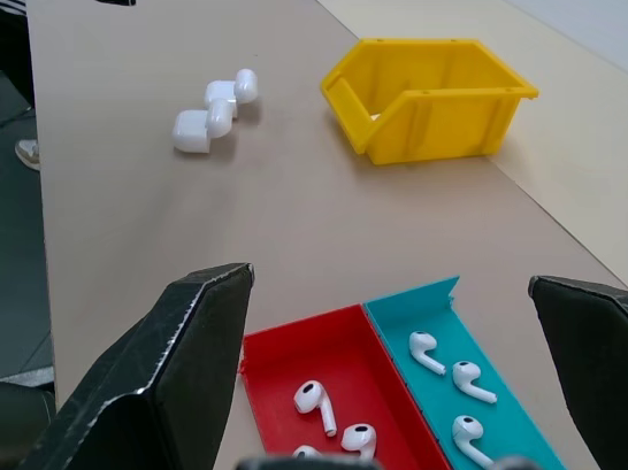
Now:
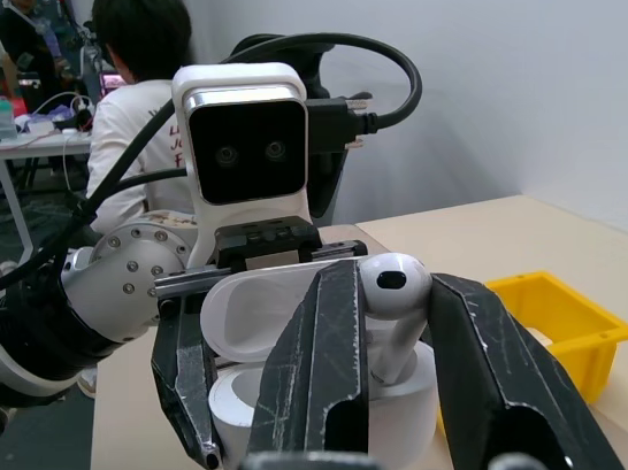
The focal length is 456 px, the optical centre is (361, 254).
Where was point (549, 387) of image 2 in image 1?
on the gripper
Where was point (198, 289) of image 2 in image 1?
out of view
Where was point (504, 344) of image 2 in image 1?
on the gripper
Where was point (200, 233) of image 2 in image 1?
out of view
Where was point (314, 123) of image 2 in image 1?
out of view
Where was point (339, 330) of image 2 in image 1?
on the gripper
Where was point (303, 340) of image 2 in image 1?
on the gripper
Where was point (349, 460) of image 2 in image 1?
on the gripper
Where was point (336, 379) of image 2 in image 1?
on the gripper
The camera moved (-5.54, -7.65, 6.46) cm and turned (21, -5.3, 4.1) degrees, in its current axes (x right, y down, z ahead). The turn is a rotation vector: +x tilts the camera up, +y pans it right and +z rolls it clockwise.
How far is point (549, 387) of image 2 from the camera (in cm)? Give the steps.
Same point in image 1: it moves with the camera, so can't triangulate
Depth by eye ≈ 6.3 cm
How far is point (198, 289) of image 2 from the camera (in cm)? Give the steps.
Same point in image 1: out of view, so can't triangulate
Depth by eye ≈ 14.9 cm
